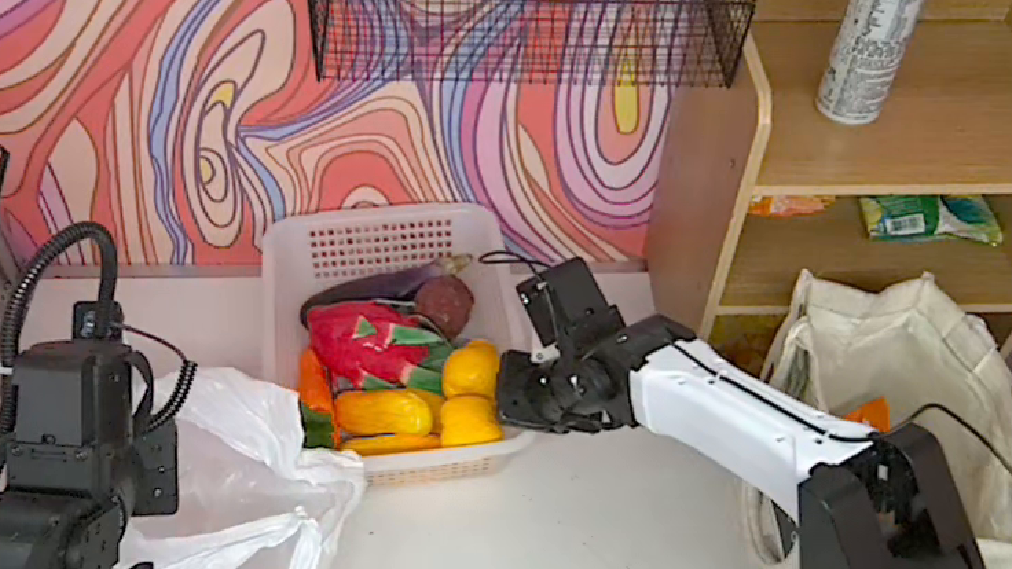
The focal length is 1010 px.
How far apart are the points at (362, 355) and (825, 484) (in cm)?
56.4
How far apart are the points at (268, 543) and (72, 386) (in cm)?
24.0
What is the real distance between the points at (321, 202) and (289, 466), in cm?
48.1
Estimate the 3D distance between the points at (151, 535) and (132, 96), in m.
0.586
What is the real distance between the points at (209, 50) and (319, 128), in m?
0.144
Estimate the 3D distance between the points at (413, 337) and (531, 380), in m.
0.180
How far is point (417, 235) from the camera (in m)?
1.171
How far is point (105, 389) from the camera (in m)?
0.580
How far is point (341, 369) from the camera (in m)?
1.078
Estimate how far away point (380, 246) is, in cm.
118.4
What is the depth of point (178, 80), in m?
1.087
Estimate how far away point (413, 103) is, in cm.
112.2
